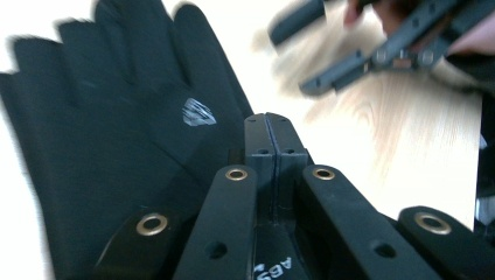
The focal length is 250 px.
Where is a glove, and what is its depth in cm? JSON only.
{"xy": [124, 97], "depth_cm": 14.1}
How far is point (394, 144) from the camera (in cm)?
20.4
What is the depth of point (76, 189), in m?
0.102
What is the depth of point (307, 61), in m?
0.208
